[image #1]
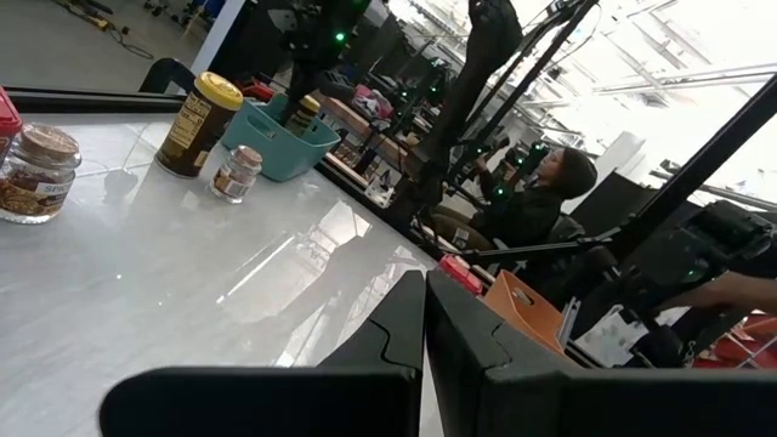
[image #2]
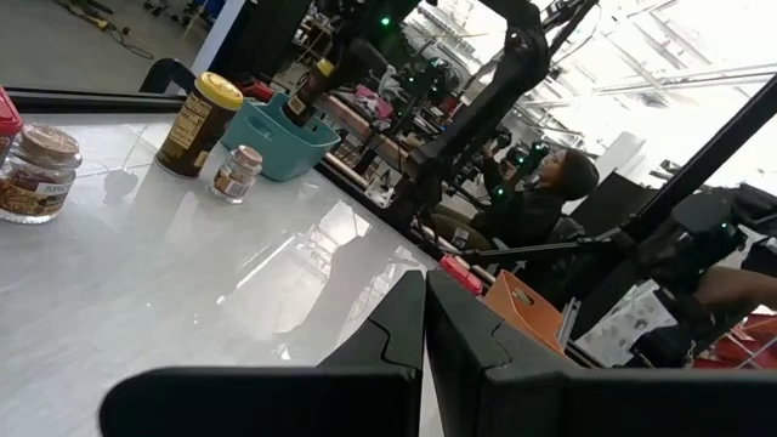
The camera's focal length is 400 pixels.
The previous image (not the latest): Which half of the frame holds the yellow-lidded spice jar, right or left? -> left
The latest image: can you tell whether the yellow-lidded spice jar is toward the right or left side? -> left
